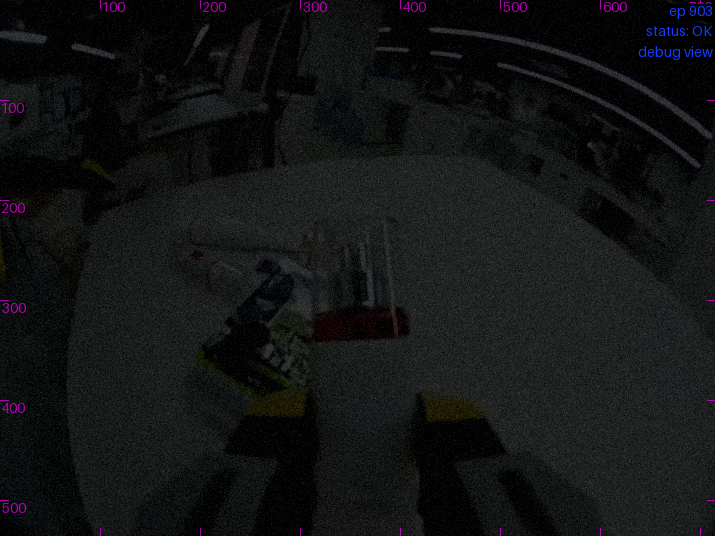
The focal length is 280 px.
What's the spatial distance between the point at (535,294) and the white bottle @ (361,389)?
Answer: ~35.3 cm
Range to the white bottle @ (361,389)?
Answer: 9.0 cm, roughly.
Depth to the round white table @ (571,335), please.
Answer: 27.9 cm.
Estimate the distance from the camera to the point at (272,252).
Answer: Around 33.6 cm.
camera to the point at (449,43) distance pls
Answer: Depth: 382.3 cm.
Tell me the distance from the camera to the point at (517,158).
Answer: About 306.2 cm from the camera.
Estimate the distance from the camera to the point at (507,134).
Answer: It's 157.8 cm away.
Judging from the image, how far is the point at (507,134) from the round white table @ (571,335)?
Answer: The distance is about 181.9 cm.
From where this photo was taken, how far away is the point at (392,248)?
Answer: Close to 10.9 cm.
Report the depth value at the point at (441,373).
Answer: Approximately 23.3 cm.
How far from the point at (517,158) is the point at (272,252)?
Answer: Around 379.4 cm.
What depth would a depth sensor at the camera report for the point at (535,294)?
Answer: Roughly 33.7 cm.
